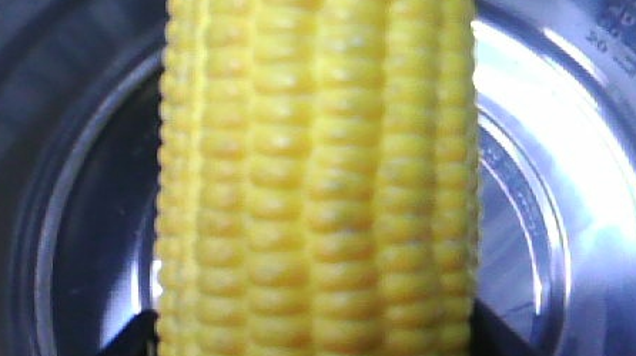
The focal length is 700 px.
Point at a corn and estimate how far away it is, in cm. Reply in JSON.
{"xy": [315, 154], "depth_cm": 8.5}
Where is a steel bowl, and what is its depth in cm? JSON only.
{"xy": [615, 212], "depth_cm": 19.2}
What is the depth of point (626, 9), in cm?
17.6
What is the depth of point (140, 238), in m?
0.213
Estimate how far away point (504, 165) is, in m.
0.209
